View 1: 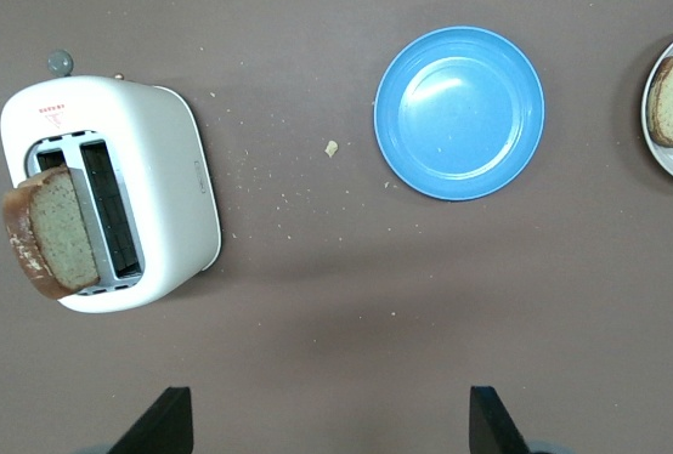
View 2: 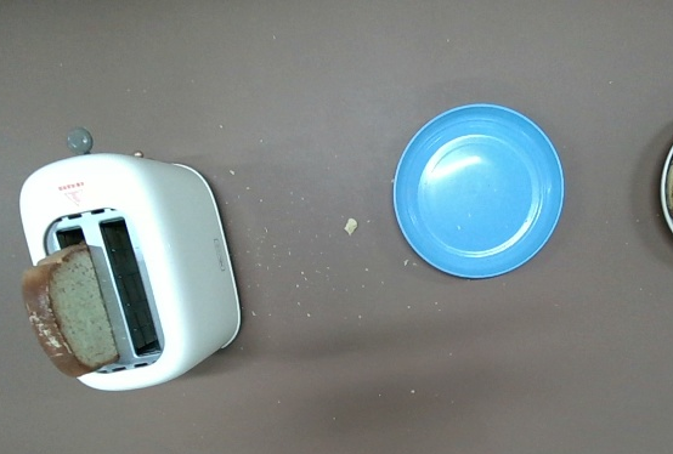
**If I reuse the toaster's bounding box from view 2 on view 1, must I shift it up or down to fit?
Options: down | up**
up

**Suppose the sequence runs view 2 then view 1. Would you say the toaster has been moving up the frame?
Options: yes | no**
yes

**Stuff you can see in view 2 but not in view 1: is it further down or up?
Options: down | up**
up

